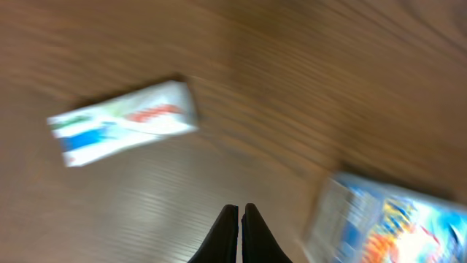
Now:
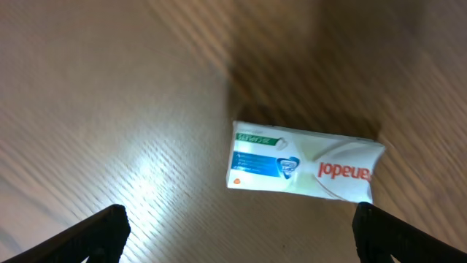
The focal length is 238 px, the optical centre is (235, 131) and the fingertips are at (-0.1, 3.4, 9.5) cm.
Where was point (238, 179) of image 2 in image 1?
[72, 157]
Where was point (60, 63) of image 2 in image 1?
out of view
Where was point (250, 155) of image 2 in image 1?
[71, 136]
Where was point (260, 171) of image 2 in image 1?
[82, 143]
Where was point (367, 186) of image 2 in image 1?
[180, 117]
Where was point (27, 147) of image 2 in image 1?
out of view
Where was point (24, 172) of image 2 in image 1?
out of view
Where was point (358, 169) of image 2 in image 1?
[160, 107]
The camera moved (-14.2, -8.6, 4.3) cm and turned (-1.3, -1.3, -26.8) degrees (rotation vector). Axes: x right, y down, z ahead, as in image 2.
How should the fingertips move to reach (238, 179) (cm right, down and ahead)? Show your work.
Match in image 1: (72, 157)
Lens distortion: small
Corrected for the turn = (72, 157) rotated by (1.3, 1.3, 26.8) degrees = (86, 77)
Parallax in x = 86 - 238 = -152 px
Pixels from centre = 86 - 235 = -149 px
Depth = (focal length · move right - pixels from centre · move ahead) / parallax = (238 · (-14.2) - (-149) · 4.3) / (-152) = (-3379.6 - (-640.7)) / (-152) = -2738.9 / (-152) = 18.0 cm
Right of the camera = (x - centre x) · depth / focal length = (238 - 235) · 18.0 / 238 = 0.2 cm
Down from the camera = (y - centre y) · depth / focal length = (179 - 131) · 18.0 / 238 = 3.6 cm
Offset = (right, down, depth) - fingertips = (0.2, 3.6, 18.0) - (-0.1, 3.4, 9.5) = (0.3, 0.2, 8.5) cm
If I closed now, would that point be between the fingertips? no
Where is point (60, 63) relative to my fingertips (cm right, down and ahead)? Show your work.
Match in image 1: out of view, so can't triangulate
Estimated depth ≈ 18.9 cm
Right of the camera ≈ -14.1 cm
Down from the camera ≈ -5.5 cm
Offset = (right, down, depth) - fingertips = (-14.1, -5.5, 18.9) - (-0.1, 3.4, 9.5) = (-14.0, -8.9, 9.4) cm
If I closed now, would that point be between the fingertips? no
